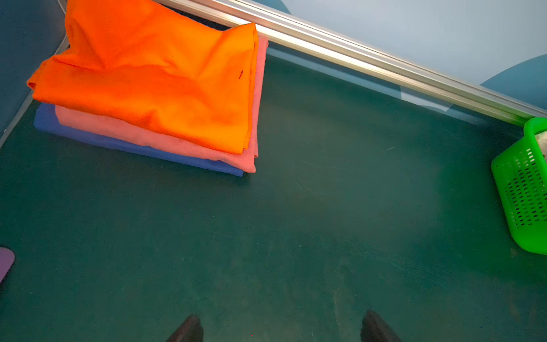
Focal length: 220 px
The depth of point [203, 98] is 11.4 inches.
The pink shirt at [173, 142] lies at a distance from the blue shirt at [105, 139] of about 3.6 inches.
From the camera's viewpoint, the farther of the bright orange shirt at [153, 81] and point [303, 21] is point [303, 21].
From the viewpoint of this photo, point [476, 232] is 15.5 inches away.
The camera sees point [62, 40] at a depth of 14.6 inches.
